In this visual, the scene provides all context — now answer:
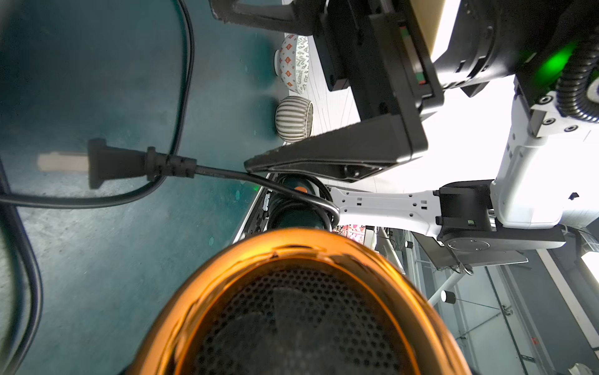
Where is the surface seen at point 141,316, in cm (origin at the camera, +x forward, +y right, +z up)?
(20.7, -15.2, -12.5)

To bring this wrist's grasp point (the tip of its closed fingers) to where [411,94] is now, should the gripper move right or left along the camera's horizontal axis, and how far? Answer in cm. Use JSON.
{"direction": "right", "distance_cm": 5.9}

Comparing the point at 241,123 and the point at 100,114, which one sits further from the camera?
the point at 241,123

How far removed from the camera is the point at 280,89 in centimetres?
49.2

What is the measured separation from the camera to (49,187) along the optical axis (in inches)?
5.12

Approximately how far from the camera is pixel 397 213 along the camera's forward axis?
37.8 centimetres

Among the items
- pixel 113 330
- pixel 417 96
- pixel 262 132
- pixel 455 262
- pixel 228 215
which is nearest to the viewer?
pixel 417 96

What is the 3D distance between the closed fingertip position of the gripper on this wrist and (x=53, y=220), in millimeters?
162

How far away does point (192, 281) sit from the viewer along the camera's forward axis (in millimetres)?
64

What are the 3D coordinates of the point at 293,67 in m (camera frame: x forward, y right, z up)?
(0.408, -0.005, 0.206)

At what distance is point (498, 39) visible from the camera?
12.5cm

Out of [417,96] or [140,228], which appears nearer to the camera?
[417,96]

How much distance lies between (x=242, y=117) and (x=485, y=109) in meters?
0.59

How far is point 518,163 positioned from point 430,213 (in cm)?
14.9

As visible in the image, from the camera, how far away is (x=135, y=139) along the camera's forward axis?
0.583 feet

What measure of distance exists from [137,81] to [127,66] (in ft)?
0.04

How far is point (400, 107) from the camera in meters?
0.11

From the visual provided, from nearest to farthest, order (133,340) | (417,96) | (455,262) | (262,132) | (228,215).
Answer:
(417,96), (133,340), (228,215), (262,132), (455,262)

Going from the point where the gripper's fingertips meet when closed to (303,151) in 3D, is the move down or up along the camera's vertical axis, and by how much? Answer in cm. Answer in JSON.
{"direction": "up", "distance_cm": 6.5}

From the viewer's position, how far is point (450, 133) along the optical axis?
0.58 metres

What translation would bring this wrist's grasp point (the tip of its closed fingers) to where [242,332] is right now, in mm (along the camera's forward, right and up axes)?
(-35, -15, 10)

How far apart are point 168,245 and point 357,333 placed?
0.23 metres

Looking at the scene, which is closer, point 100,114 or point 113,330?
point 100,114

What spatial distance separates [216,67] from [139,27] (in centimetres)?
10.3

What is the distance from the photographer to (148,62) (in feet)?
0.59

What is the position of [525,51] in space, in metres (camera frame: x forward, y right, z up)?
(0.131, 0.144, 0.076)

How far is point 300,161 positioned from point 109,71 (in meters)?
0.16
